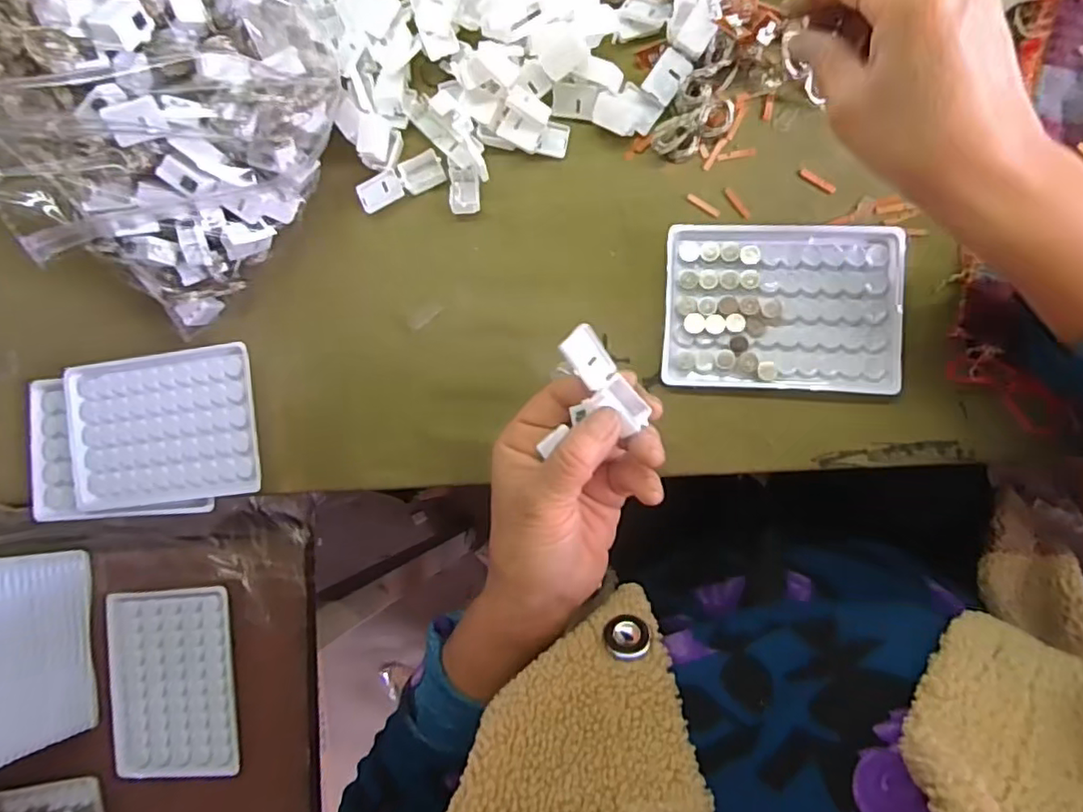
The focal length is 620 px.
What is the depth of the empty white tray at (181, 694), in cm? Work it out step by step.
Edge pixels: (165, 590), (179, 778)
Physical span: about 13.4 cm
Span in pixels = sqrt((179 - 165)^2 + (778 - 590)^2) = 189 px
Distance = focal length * physical span / span in pixels = 620 * 13.4 / 189 = 44.0 cm
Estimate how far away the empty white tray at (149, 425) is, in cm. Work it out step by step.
Edge pixels: (69, 439), (256, 418)
Physical span: about 12.1 cm
Span in pixels = sqrt((256 - 69)^2 + (439 - 418)^2) = 188 px
Distance = focal length * physical span / span in pixels = 620 * 12.1 / 188 = 39.9 cm
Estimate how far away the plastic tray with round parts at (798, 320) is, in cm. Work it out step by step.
Edge pixels: (664, 314), (903, 312)
Physical span: about 13.6 cm
Span in pixels = sqrt((903 - 664)^2 + (314 - 312)^2) = 239 px
Distance = focal length * physical span / span in pixels = 620 * 13.6 / 239 = 35.3 cm
